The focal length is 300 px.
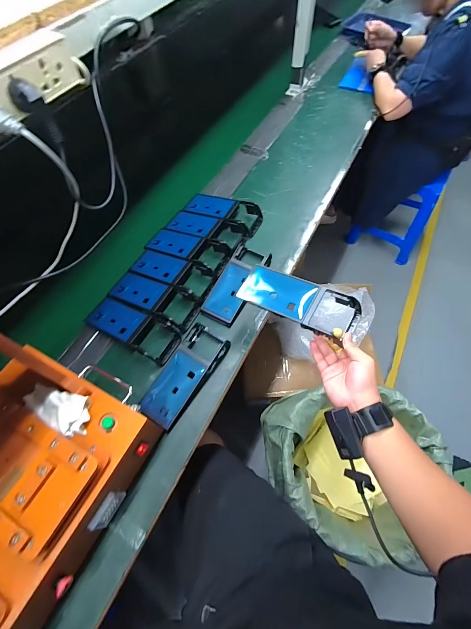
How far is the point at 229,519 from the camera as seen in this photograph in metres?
0.558

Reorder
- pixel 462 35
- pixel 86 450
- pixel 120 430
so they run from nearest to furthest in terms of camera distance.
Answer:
pixel 86 450, pixel 120 430, pixel 462 35

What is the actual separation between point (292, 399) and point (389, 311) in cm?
119.1

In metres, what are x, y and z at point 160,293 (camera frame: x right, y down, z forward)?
(-0.169, -0.048, 0.681)

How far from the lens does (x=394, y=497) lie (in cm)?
40.9

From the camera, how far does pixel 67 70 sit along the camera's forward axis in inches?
15.98

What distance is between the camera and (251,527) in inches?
21.12

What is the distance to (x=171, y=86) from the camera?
1786 millimetres

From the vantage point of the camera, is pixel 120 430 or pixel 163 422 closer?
pixel 120 430

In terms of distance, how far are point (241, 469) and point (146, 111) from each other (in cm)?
188.8

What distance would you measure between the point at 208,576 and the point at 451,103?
1523 millimetres

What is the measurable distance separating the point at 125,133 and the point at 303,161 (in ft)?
3.865

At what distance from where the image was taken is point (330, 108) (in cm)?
110.1

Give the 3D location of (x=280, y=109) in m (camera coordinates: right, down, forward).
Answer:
(0.166, -0.750, 1.109)

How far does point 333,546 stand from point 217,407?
440 millimetres

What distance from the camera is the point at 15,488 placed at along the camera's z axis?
1.271ft

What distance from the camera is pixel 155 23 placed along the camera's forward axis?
157.1cm

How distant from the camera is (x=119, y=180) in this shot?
1.789ft

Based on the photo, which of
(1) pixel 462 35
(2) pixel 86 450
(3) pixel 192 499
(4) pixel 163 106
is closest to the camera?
(2) pixel 86 450

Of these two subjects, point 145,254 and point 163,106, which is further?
point 163,106

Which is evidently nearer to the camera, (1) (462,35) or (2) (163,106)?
(1) (462,35)

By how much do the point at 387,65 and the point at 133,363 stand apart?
142.2 centimetres

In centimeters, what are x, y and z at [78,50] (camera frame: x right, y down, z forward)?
(-22.7, -38.1, 43.7)
